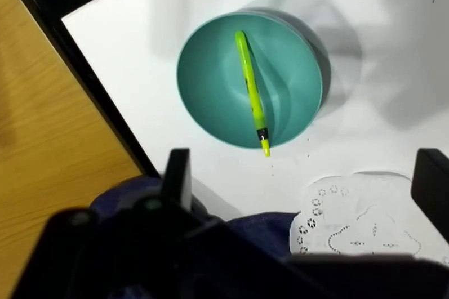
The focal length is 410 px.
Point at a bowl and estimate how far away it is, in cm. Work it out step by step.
Position in the image: (206, 81)
Edges: (178, 88), (329, 69)
Apparent size = sqrt((329 - 178)**2 + (88 - 69)**2) = 152 px
Physical size ~ 18.8 cm
Distance from the camera = focal length * physical size / apparent size = 410 * 18.8 / 152 = 50.7 cm
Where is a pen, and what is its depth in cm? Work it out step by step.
Position in the image: (252, 85)
Edges: (238, 30), (267, 156)
Apparent size = sqrt((267 - 238)**2 + (156 - 30)**2) = 129 px
Physical size ~ 15.8 cm
Distance from the camera = focal length * physical size / apparent size = 410 * 15.8 / 129 = 50.2 cm
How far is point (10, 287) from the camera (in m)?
0.889
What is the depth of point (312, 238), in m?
0.620
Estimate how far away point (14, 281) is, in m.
0.876
